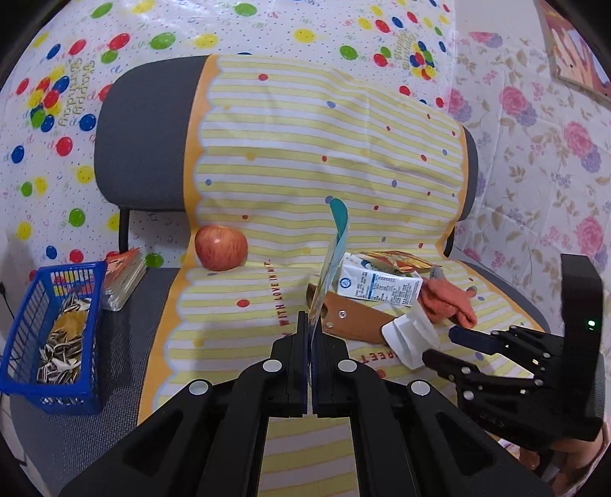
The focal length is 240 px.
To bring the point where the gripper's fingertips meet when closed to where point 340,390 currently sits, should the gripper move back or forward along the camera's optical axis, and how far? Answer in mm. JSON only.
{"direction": "back", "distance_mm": 61}

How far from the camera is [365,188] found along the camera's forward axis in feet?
1.27

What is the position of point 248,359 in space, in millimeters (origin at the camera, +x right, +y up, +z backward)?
(-53, -89, -195)

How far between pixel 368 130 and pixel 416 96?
1.375 feet

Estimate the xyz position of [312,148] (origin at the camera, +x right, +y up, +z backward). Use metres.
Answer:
(0.007, 0.168, -0.327)

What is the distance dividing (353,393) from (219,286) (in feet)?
0.85

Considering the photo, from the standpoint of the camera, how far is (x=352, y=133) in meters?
0.34

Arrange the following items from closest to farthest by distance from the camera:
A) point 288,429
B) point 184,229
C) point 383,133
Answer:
point 288,429 → point 383,133 → point 184,229

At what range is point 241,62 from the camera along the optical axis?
0.27 m

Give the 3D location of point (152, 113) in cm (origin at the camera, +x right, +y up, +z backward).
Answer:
(-23.6, 22.5, -24.8)

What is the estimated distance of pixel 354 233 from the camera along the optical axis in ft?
1.41

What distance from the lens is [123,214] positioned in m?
0.30

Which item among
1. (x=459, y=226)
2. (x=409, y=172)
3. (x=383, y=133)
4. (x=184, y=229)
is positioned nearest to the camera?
(x=383, y=133)

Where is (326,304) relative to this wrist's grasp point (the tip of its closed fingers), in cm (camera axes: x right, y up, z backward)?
(2.0, -1.0, -10.9)

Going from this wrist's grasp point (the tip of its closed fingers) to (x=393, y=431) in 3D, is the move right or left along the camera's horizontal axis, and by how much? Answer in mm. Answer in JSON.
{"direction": "right", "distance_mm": 23}

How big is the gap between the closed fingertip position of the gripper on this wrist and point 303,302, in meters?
0.14

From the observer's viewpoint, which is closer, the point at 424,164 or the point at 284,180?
the point at 284,180

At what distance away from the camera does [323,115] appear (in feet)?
1.03

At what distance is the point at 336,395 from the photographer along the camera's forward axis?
6.8 centimetres

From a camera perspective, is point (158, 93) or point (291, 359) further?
point (158, 93)

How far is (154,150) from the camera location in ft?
0.88

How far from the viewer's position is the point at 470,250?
0.67 metres

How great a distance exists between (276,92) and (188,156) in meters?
0.16

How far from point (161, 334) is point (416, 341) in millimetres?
260

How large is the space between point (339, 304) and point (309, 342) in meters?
0.15

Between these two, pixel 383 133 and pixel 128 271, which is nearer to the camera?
pixel 128 271

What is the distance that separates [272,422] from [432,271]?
0.28 metres
